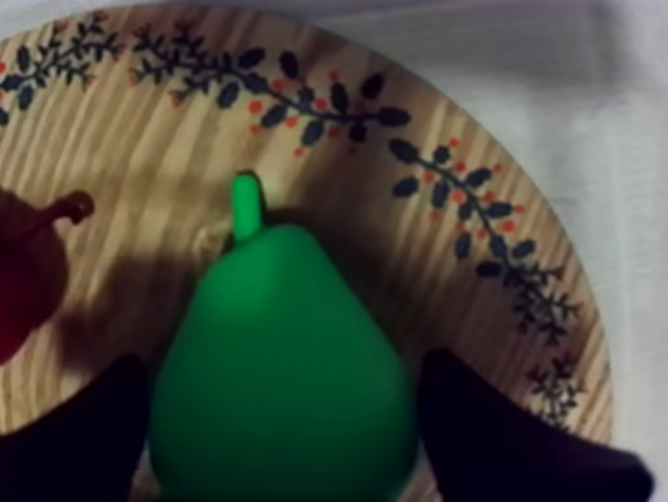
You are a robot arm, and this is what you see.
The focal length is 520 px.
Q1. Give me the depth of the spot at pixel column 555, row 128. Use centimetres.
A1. 14.4 centimetres

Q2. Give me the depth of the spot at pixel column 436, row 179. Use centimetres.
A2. 13.7 centimetres

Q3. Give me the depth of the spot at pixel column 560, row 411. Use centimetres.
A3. 14.6 centimetres

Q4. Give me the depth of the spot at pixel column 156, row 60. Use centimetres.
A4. 13.0 centimetres

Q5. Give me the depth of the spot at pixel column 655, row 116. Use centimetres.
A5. 14.6 centimetres

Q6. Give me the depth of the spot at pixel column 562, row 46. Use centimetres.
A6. 14.1 centimetres

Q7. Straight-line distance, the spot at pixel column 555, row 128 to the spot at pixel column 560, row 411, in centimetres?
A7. 8.7 centimetres

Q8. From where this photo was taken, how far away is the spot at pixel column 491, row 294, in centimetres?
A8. 14.2 centimetres

